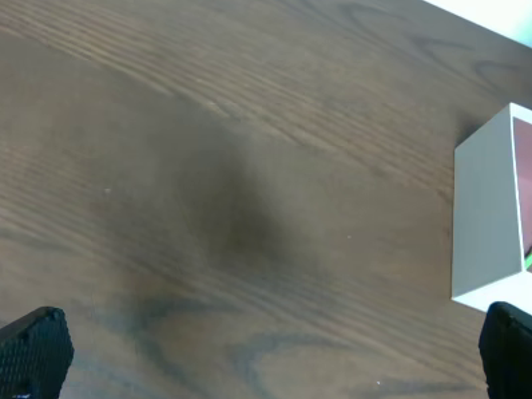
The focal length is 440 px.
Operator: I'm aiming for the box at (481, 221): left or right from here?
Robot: right
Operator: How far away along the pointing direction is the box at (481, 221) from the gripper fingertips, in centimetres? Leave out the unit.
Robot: 29.4
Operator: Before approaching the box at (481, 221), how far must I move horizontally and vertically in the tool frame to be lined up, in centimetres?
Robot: 21.4 to the right and 15.9 down
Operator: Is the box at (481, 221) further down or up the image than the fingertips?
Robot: up
